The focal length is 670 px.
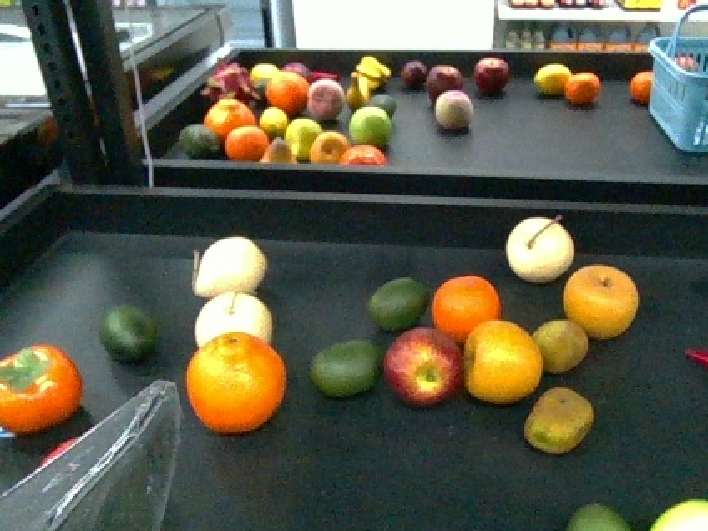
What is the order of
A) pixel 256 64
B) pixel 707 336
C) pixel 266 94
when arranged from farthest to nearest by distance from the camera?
pixel 256 64 → pixel 266 94 → pixel 707 336

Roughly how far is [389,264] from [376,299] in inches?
5.54

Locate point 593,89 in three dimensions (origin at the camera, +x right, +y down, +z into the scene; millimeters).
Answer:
(556, -409, 1498)

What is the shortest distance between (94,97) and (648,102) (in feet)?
3.88

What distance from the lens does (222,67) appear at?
4.921ft

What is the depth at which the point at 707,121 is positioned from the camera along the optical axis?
1228 mm

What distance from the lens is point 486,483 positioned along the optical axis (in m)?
0.60

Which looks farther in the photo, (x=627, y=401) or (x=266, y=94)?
(x=266, y=94)

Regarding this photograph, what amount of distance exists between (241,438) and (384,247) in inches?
15.27

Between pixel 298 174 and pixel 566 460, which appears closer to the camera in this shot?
pixel 566 460

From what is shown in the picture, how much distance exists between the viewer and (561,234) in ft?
2.83

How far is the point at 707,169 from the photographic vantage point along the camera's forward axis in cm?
119.3

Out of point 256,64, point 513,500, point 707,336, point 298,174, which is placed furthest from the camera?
point 256,64

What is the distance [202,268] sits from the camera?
0.85 metres

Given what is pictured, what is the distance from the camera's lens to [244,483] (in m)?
0.62

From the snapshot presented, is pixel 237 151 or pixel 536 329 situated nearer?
pixel 536 329

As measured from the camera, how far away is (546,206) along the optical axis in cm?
93.0

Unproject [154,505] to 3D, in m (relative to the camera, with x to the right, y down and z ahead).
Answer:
(-0.027, 0.033, 0.093)

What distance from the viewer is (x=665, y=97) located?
1.33 meters

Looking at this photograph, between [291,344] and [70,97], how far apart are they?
0.49 metres

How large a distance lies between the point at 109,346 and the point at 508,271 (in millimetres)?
506

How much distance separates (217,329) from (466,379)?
0.871 feet

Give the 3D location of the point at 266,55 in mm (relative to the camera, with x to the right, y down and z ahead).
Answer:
(-224, -541, 1728)
